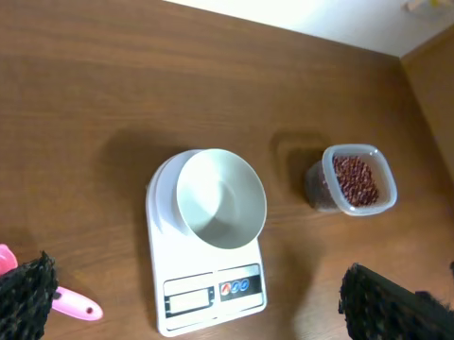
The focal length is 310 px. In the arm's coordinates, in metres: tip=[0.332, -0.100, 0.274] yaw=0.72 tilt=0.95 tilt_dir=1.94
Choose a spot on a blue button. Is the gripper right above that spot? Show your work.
Blue button: at (244, 287)
Going straight down, the gripper lands at: (86, 295)
Error right in the image ≈ 0.195 m
Error up in the image ≈ 0.014 m
Image right, in the arm's axes = (cos(yaw), sin(yaw)) = (cos(0.72), sin(0.72)) = (0.752, 0.659)
Image up, in the arm's axes = (-sin(yaw), cos(yaw)) = (-0.659, 0.752)
Move = error right * image right + error up * image up = 0.195 * (0.752, 0.659) + 0.014 * (-0.659, 0.752) = (0.137, 0.139) m
New position = tip + move = (0.332, -0.100) + (0.137, 0.139) = (0.469, 0.039) m
Length of the move = sqrt(0.137^2 + 0.139^2) = 0.195 m
Lined up (within 0.02 m)? 0.195 >= 0.02, so no
